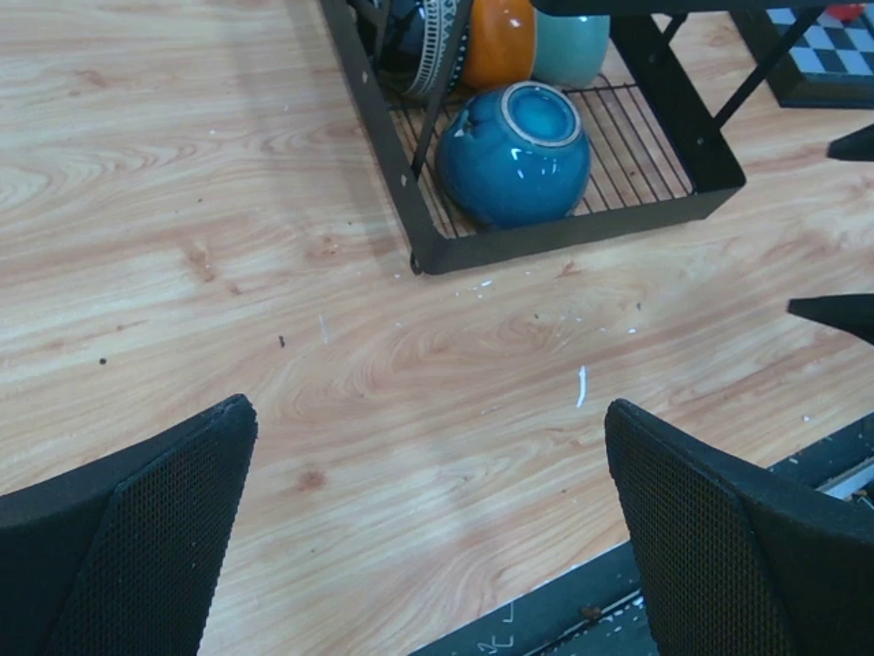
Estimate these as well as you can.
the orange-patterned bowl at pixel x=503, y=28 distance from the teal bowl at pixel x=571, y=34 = 6.3 centimeters
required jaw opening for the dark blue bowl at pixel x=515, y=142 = 11.2 centimeters
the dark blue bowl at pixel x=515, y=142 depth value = 40.8 centimeters
